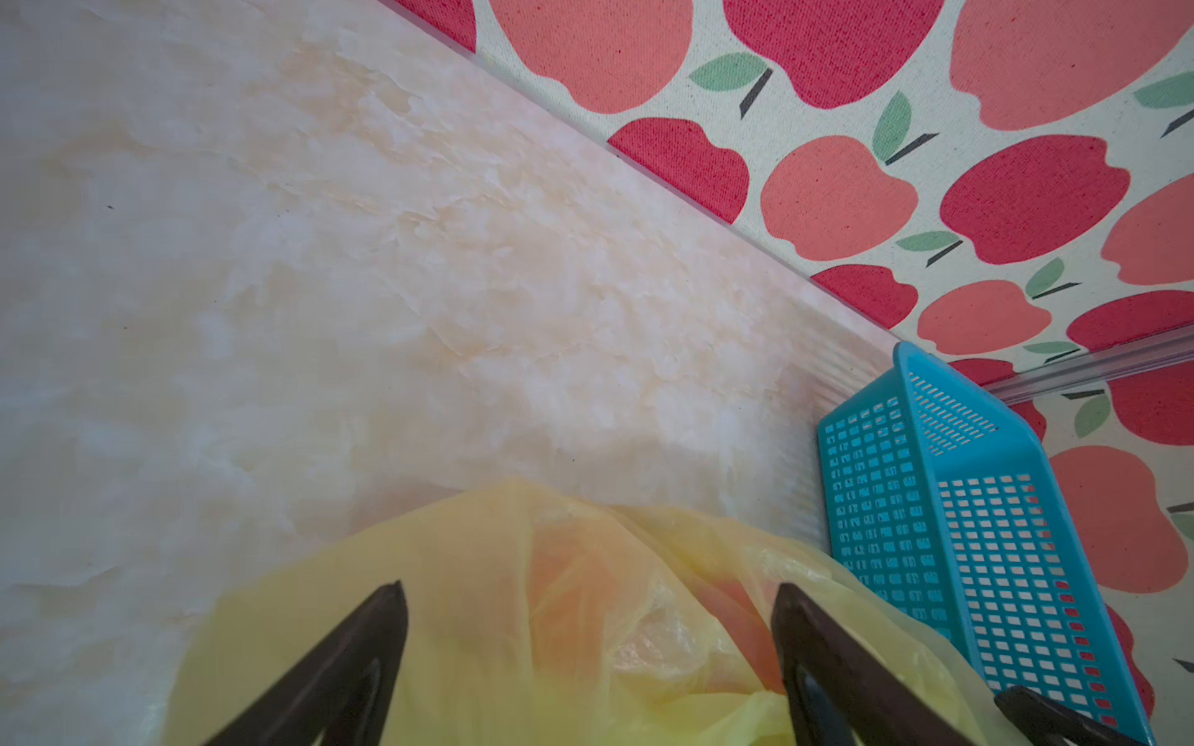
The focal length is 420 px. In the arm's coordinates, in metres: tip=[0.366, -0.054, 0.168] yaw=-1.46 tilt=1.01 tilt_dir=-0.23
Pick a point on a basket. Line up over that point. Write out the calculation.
Basket: pixel (905, 475)
Where the gripper would land: (440, 596)
Gap right in the image ≈ 0.322 m
Gap up in the image ≈ 0.073 m
Image right, in the arm's axes = (cos(yaw), sin(yaw)) = (cos(-1.46), sin(-1.46)) = (0.111, -0.994)
Image up, in the arm's axes = (-sin(yaw), cos(yaw)) = (0.994, 0.111)
Move = gap right × image right + gap up × image up = 0.322 × (0.111, -0.994) + 0.073 × (0.994, 0.111) = (0.108, -0.312) m
New position = tip + move = (0.366, -0.054) + (0.108, -0.312) = (0.474, -0.366) m
Length of the move = √(0.108² + (-0.312)²) = 0.330 m
Lined up already (within 0.02 m)? 0.330 ≥ 0.02, so no
